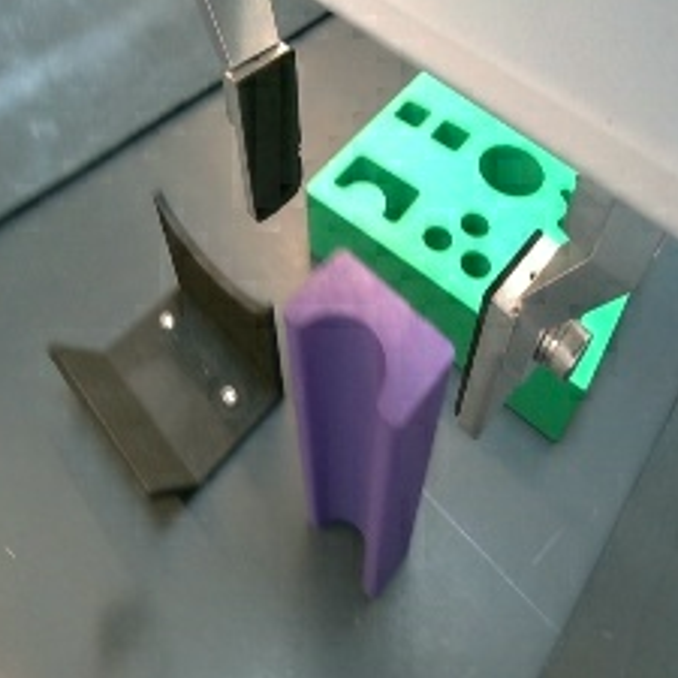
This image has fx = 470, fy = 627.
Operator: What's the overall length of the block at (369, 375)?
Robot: 14.5 cm
